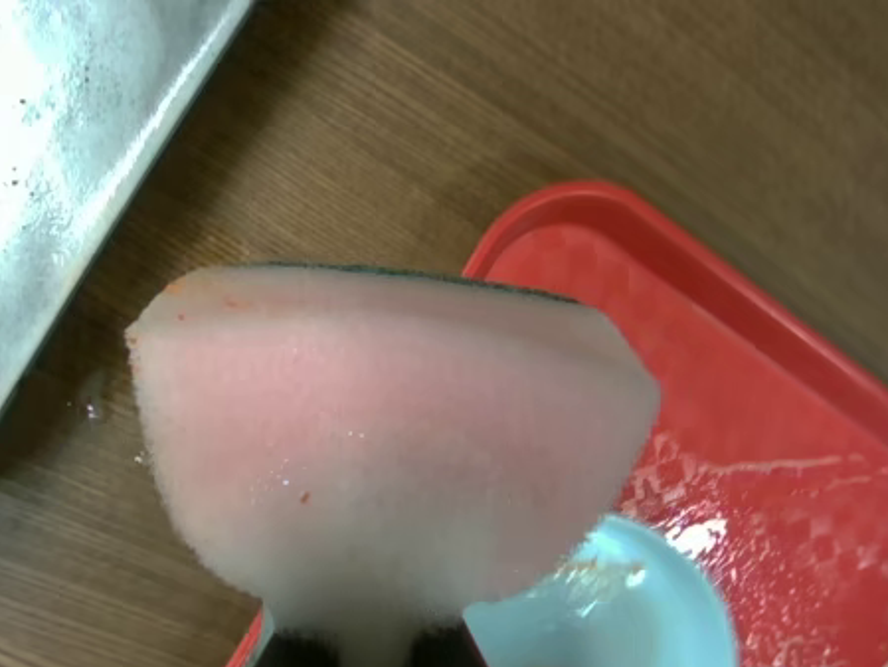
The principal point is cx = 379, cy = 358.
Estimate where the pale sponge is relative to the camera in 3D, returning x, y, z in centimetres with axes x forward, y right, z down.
(7.1, 0.2, 0.7)

